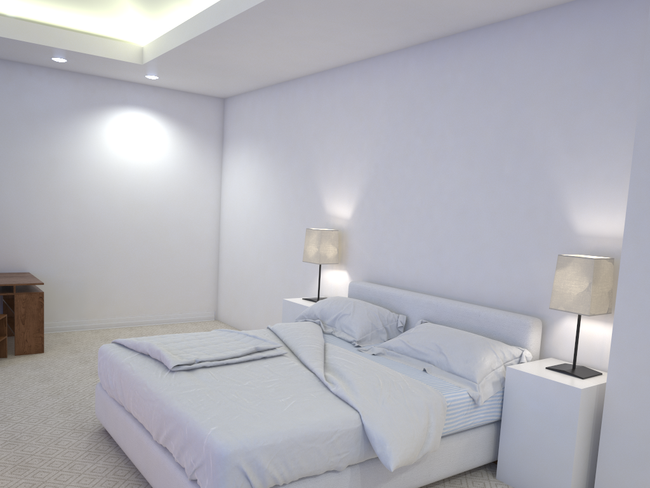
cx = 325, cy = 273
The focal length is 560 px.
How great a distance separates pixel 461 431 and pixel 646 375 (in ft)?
2.86

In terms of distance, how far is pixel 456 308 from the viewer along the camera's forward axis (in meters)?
3.43

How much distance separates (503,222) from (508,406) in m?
1.10

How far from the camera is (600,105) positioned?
112 inches

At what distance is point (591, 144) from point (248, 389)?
2120mm

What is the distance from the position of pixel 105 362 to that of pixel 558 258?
243 cm

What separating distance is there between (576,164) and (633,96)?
41cm

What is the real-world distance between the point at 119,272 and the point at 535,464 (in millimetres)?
4503

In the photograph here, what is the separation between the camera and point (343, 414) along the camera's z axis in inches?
91.1

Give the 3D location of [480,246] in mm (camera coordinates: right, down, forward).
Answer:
(962, -173, 3483)

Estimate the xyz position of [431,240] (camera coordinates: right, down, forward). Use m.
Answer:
(0.72, -0.23, 3.81)

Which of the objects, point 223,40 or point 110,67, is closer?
point 223,40

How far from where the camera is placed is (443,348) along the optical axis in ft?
10.1

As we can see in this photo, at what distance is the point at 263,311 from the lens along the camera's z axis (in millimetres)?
5665

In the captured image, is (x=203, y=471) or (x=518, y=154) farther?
(x=518, y=154)

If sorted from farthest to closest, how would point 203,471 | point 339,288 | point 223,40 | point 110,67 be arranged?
point 110,67, point 339,288, point 223,40, point 203,471

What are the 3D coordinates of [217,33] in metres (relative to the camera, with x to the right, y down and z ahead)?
(-0.74, -1.66, 3.87)

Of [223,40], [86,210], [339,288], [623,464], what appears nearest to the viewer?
[623,464]

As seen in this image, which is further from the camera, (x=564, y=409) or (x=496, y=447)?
(x=496, y=447)

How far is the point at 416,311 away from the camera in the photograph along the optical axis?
12.1 ft

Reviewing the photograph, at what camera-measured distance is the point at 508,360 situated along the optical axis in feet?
9.78

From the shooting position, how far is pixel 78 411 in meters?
3.52

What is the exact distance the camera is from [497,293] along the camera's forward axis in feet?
11.1
